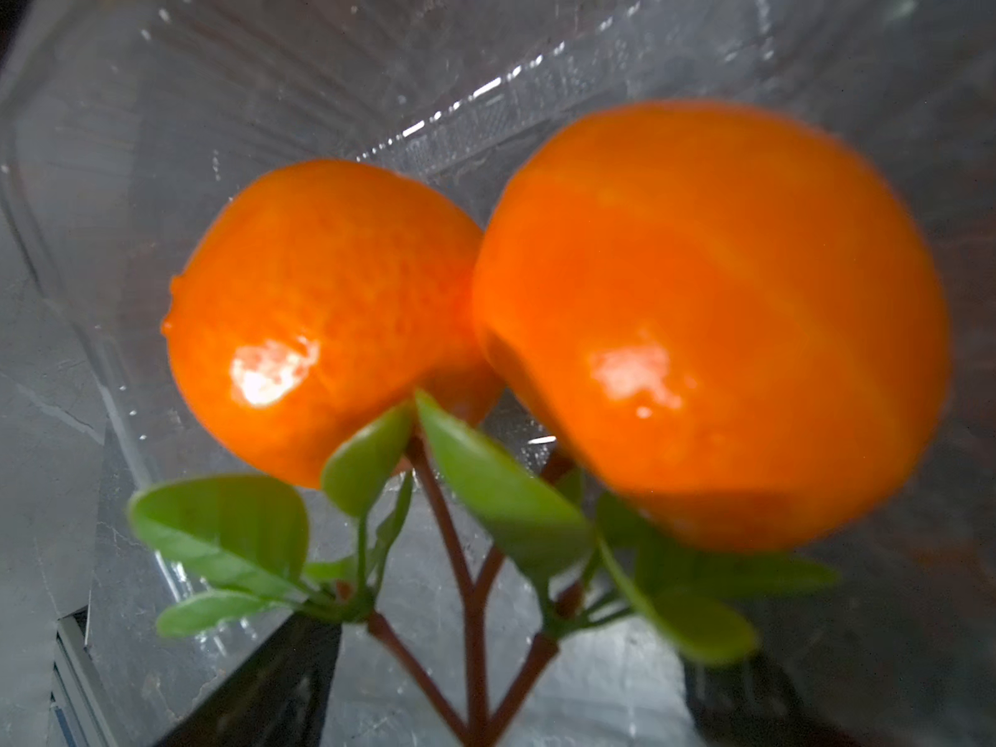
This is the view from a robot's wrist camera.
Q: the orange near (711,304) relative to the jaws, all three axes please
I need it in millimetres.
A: 26 mm right, 71 mm up, 9 mm back
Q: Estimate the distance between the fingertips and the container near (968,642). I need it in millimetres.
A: 85 mm
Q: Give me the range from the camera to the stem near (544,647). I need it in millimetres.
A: 84 mm
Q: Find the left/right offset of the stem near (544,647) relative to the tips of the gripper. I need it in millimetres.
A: 6 mm right
